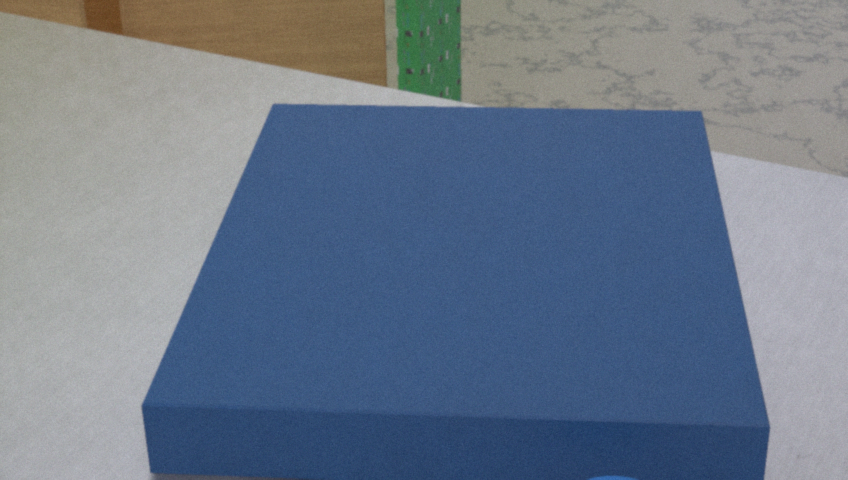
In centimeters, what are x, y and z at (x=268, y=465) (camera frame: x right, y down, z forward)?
(-5.1, 7.4, 47.6)

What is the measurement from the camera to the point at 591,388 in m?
0.471

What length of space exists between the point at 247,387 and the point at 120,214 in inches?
7.81

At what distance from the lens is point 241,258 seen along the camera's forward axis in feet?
1.809

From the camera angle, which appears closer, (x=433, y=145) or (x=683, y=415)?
(x=683, y=415)

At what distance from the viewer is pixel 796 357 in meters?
0.537

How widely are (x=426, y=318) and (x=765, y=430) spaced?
0.410 feet

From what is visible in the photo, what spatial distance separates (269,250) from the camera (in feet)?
1.826

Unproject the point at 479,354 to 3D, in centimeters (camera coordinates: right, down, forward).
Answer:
(1.9, 3.9, 49.0)

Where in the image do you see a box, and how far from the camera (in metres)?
(466, 305), 0.518 metres

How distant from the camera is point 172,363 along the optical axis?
48.8 cm

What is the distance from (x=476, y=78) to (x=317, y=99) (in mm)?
2255

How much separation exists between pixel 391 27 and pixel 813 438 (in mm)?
2834

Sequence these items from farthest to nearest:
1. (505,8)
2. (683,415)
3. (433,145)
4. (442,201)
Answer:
(505,8) > (433,145) > (442,201) > (683,415)

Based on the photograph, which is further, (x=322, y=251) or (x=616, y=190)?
(x=616, y=190)

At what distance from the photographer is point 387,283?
0.533 metres

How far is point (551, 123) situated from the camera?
0.657 meters

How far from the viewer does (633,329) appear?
502 millimetres
